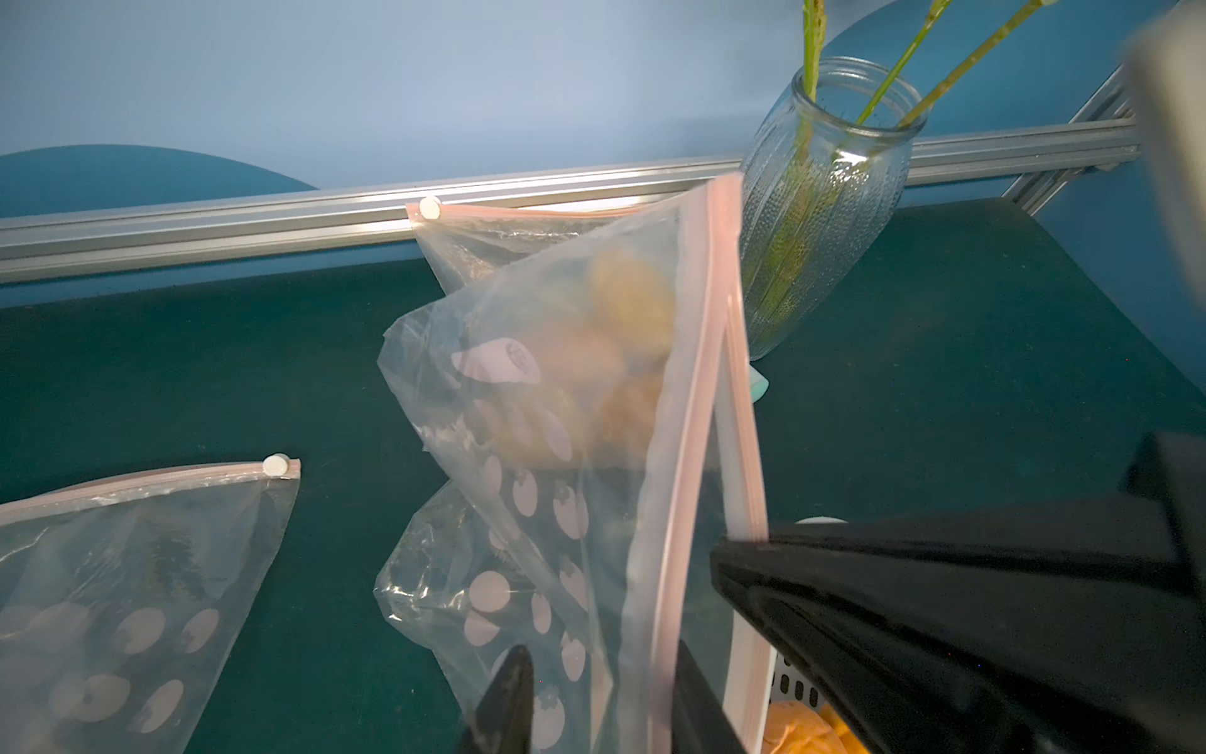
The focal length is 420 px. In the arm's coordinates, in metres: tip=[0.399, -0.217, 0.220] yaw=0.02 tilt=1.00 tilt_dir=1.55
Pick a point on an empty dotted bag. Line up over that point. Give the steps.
Empty dotted bag: pixel (132, 574)
Spot straight below the gripper: (573, 659)
Error right in the picture ≈ -0.274 m
Error up in the picture ≈ 0.041 m
Picture right, in the arm's axes = (cos(yaw), sin(yaw)) = (cos(0.02), sin(0.02)) = (1.000, 0.020)
Picture up, in the arm's axes = (-sin(yaw), cos(yaw)) = (-0.020, 1.000)
Move = error right * picture right + error up * picture up = -0.274 * (1.000, 0.020) + 0.041 * (-0.020, 1.000) = (-0.275, 0.036) m
New position = tip + move = (0.399, -0.217) + (-0.275, 0.036) = (0.124, -0.181) m
Distance to move = sqrt((-0.275)^2 + 0.036^2) = 0.277 m
Lined up to begin with (within 0.02 m)? 0.277 >= 0.02, so no
